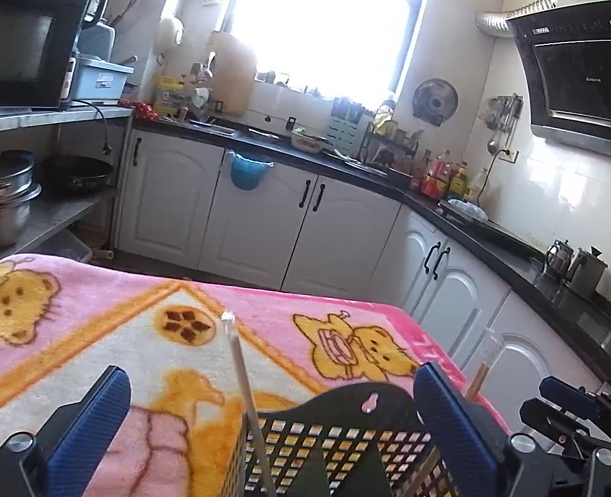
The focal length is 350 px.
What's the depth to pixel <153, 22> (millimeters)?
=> about 1361 mm
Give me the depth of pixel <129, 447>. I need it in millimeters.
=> about 259 mm
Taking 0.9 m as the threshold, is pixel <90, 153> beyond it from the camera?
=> yes
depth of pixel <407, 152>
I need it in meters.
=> about 1.96 m
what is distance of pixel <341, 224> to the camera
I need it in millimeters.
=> about 1586 mm
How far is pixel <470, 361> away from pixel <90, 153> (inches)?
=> about 67 in
